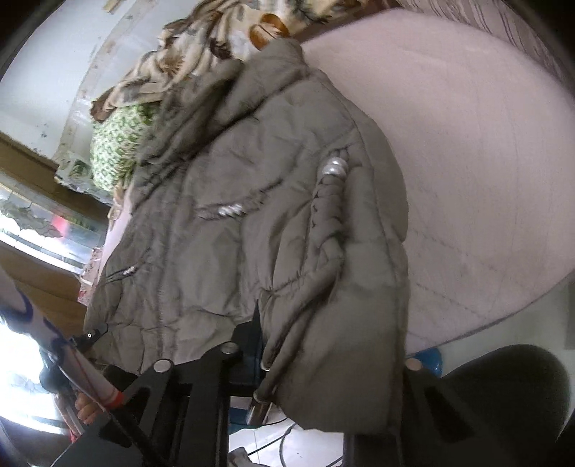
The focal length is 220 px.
**Between the spot at pixel (293,233) and the spot at pixel (331,392), which is nearer the lens?**
spot at pixel (331,392)

**So how far away from us is the spot at pixel (172,160) in this picture, in millimetres?**
330

**The spot at pixel (361,204) or the spot at pixel (285,367), farther from camera?**
spot at pixel (361,204)

**Please report the distance between the lens and the spot at pixel (416,300). Use millimetres.**
125

**Can you estimate how far the spot at pixel (172,160) is from the spot at pixel (416,300), in millimetres?**
396

**How far is the spot at pixel (331,392) away from the spot at pixel (285,367), in millimetres?**
22

